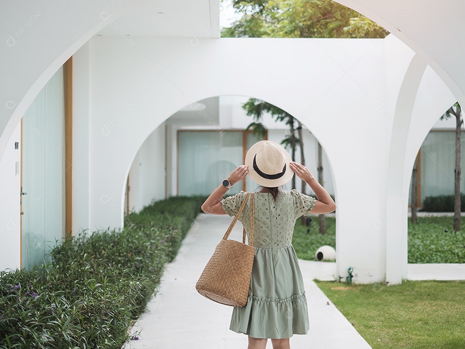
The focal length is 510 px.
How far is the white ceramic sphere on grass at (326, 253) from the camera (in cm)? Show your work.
Edges: (315, 254), (335, 254)
Physical span ≈ 32.4 cm
Span in the image = 335 − 315 = 20 px
Distance = focal length × physical span ÷ span in the image = 510 × 32.4 ÷ 20 = 826.2 cm
